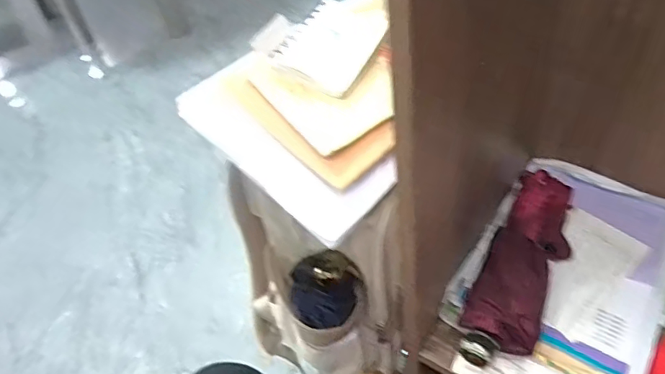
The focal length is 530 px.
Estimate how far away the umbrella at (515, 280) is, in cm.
58.8
